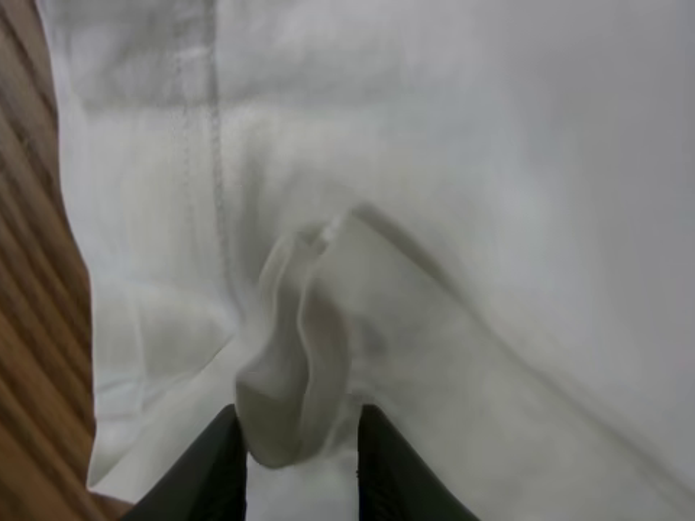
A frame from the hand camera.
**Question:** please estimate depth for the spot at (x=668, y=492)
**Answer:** Roughly 0.144 meters.

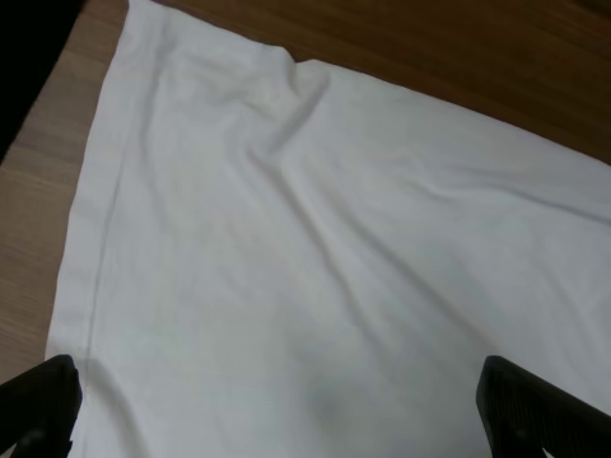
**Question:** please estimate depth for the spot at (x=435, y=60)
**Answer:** Roughly 0.307 meters.

